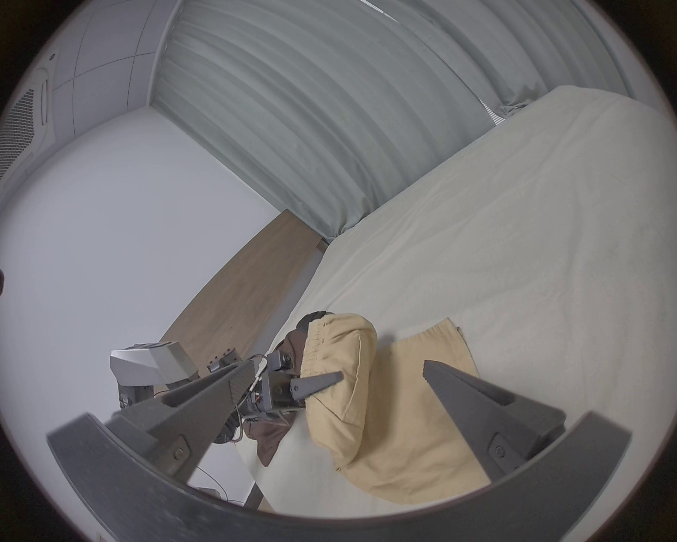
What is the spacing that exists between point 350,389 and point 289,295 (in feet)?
3.32

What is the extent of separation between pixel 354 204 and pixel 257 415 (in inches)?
50.25

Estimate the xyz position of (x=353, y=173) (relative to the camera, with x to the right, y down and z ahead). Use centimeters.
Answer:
(10.2, -64.8, 111.5)

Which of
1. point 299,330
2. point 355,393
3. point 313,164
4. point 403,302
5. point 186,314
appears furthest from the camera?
point 313,164

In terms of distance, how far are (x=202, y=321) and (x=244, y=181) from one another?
45.32 inches

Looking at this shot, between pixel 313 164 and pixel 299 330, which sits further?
pixel 313 164

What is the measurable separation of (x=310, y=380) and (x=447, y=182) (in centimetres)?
82.5

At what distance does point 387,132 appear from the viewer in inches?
34.26

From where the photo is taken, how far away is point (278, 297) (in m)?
1.10

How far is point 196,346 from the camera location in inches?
28.52

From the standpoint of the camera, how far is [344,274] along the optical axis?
0.82m

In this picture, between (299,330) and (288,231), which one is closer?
(299,330)

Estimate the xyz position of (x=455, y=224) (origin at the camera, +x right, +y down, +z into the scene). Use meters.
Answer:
(0.323, -0.128, 0.441)

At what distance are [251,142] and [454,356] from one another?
1618 mm

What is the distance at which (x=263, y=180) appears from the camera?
1295 mm

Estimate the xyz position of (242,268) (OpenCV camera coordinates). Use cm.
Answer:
(-58.4, -2.1, 104.2)

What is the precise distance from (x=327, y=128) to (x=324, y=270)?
0.90 metres

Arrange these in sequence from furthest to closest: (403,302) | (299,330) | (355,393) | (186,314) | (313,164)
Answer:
(313,164), (186,314), (299,330), (403,302), (355,393)

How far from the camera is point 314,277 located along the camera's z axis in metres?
1.17

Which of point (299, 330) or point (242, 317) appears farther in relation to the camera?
point (242, 317)

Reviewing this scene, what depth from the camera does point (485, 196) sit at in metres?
0.40

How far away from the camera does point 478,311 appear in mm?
251

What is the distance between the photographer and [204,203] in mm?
1087
